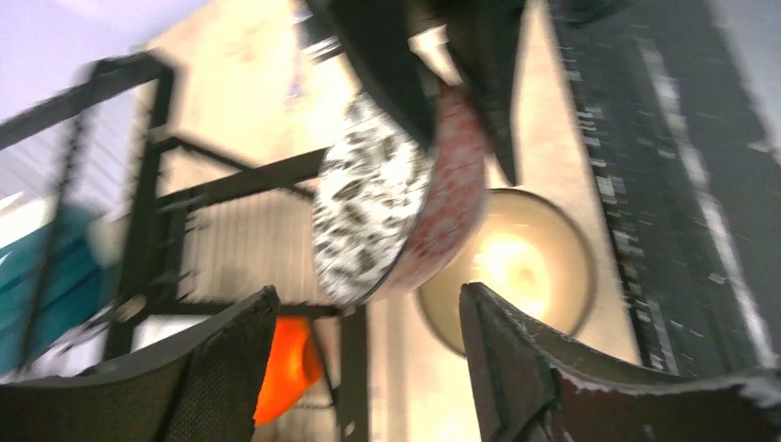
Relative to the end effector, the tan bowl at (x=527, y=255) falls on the right.
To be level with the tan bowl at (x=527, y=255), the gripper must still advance 5.0 inches.
